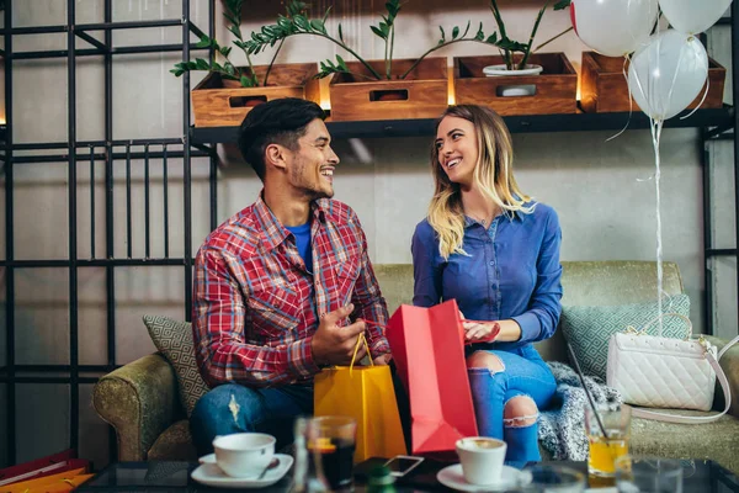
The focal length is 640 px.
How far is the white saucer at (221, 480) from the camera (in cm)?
109.1
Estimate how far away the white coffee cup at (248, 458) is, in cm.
107.7
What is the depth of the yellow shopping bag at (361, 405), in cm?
143.9
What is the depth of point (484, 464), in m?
1.021
